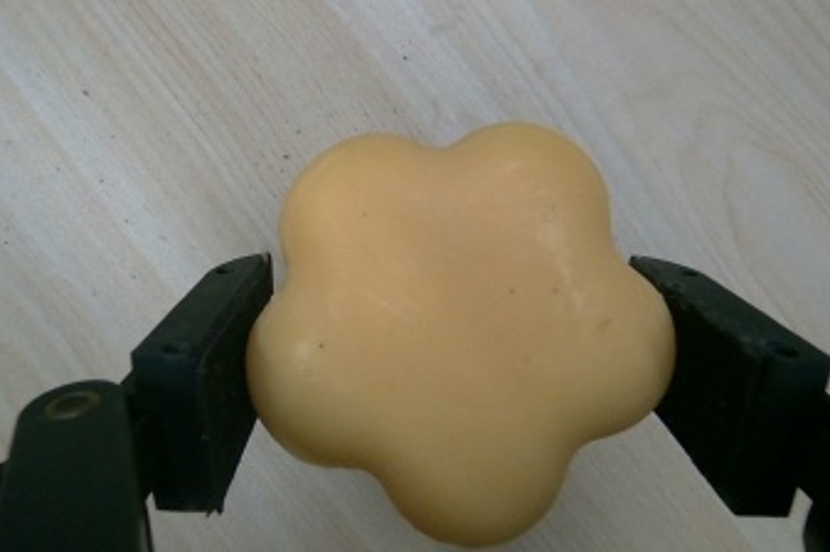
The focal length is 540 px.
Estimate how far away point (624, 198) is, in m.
0.150
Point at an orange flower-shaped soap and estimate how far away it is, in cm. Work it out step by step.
Position in the image: (461, 338)
Endpoints: (304, 457), (599, 174)
Span in the image = √((599 - 304)² + (457 - 174)²) = 409 px
Real span ≈ 5.9 cm
Depth = focal length × real span / span in the image = 540 × 5.9 / 409 = 7.8 cm
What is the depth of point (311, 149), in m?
0.146
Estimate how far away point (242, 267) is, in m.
0.090
